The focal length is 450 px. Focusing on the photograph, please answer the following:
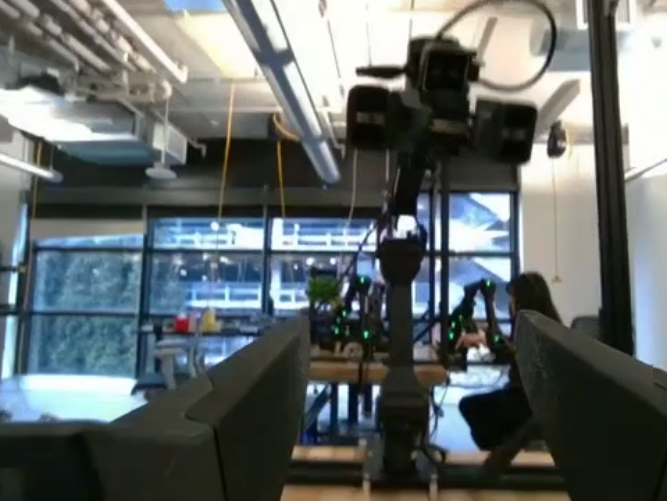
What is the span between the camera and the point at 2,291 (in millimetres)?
4945

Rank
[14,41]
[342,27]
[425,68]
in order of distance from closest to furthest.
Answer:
[425,68], [342,27], [14,41]

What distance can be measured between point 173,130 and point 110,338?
2.412 meters

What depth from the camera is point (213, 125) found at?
5.145 meters

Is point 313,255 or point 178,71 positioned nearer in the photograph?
point 178,71

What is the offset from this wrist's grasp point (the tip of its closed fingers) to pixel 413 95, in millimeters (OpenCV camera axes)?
(58, -168, 318)

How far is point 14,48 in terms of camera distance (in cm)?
368.2

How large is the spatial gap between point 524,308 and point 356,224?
289.8 cm

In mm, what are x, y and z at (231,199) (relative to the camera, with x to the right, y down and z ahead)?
(-1166, -584, 5317)

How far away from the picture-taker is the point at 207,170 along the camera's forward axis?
540.7 centimetres

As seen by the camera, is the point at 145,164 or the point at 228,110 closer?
the point at 228,110

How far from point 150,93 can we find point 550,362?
454.6 cm

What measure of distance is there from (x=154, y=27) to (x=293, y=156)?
2.087 meters

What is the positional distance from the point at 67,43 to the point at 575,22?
3694mm

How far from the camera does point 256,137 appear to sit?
5.410m

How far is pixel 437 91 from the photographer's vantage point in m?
0.456

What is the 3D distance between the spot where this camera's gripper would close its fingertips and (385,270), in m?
0.657

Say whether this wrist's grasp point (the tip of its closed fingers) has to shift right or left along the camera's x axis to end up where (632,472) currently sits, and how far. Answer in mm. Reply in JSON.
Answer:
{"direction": "right", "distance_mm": 25}

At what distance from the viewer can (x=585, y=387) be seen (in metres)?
0.072

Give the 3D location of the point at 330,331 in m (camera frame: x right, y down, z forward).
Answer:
(-0.016, 0.494, 2.745)

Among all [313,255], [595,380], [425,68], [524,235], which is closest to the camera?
[595,380]

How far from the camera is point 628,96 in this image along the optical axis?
380.1 centimetres

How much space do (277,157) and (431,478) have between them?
16.210 feet

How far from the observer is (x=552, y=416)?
0.084 metres

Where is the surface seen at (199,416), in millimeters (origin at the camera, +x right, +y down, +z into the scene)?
(-18, 22, 61)

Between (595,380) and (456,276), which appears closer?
(595,380)

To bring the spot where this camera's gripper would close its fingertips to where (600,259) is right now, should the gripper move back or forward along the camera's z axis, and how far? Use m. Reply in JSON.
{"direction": "forward", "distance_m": 0.618}
